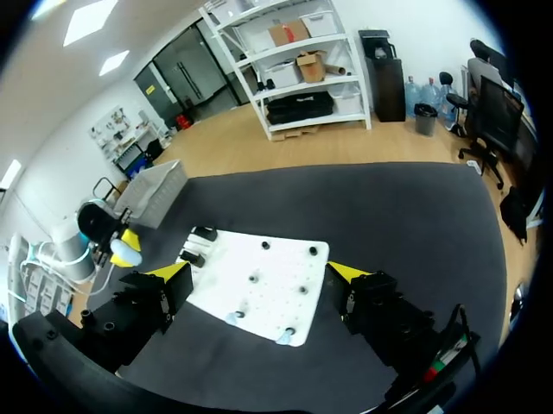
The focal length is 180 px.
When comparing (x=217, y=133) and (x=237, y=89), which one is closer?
(x=217, y=133)

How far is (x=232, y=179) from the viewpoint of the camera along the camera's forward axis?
1.582 feet

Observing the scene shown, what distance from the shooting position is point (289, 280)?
0.248 meters

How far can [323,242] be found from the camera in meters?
0.265

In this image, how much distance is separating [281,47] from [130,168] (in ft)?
11.519

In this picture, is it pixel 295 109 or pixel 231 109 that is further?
pixel 231 109

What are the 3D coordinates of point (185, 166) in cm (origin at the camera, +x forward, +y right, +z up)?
(261.7, -123.3, 55.0)

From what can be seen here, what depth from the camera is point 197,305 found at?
0.885ft

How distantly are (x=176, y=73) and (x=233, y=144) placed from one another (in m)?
2.691

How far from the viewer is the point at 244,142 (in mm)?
2281

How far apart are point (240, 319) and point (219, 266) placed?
110 millimetres

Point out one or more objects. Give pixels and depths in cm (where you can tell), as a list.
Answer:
- board (267, 272): 27.0 cm
- basket (156, 188)

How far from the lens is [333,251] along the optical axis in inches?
10.03

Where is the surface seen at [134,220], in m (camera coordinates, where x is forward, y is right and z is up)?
(0.503, -0.441, -0.064)

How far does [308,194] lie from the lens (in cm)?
34.6

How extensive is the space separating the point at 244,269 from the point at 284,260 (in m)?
0.069

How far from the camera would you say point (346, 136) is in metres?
1.593

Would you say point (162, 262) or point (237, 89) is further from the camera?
point (237, 89)
